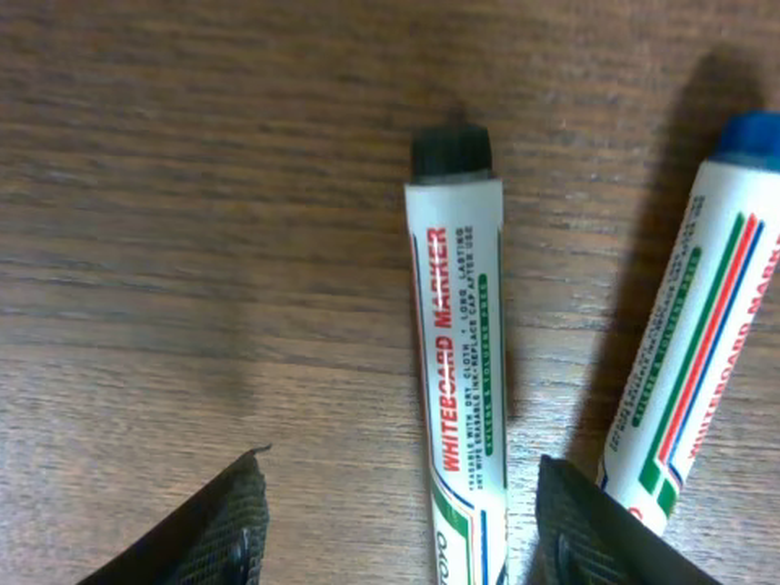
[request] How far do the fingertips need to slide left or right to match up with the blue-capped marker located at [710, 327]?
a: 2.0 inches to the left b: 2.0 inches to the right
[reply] b
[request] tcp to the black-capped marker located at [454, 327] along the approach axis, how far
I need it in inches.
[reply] 0.2 inches.
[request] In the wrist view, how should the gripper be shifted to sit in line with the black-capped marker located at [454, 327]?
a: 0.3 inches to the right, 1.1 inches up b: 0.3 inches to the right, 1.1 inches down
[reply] a
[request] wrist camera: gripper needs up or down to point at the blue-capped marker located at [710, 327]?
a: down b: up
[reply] b
